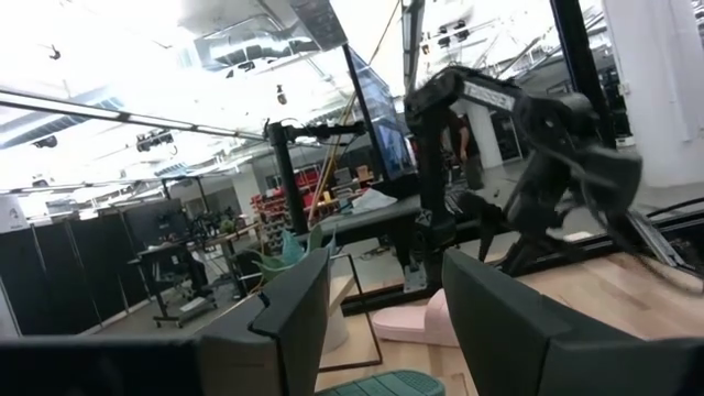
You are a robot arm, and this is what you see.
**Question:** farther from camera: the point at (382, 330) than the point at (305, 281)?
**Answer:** Yes.

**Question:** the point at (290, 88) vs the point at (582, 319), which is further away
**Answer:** The point at (290, 88) is deeper.

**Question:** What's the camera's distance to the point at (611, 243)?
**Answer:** Looks like 73.7 cm.

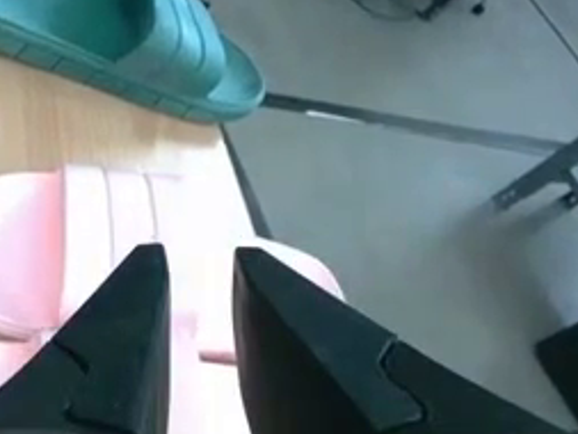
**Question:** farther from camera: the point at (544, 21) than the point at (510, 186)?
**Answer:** Yes.

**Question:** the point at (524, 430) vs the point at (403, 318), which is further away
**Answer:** The point at (403, 318) is deeper.

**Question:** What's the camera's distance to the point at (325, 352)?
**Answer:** Looks like 7.8 cm.

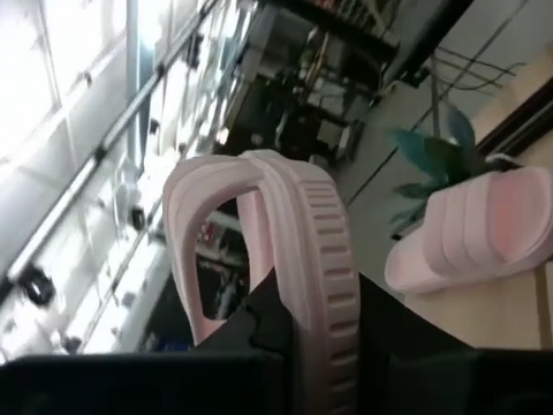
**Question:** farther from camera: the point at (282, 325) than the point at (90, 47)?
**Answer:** No.

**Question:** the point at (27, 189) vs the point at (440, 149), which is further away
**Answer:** The point at (27, 189) is deeper.

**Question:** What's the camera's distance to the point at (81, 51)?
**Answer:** Looks like 328.0 cm.

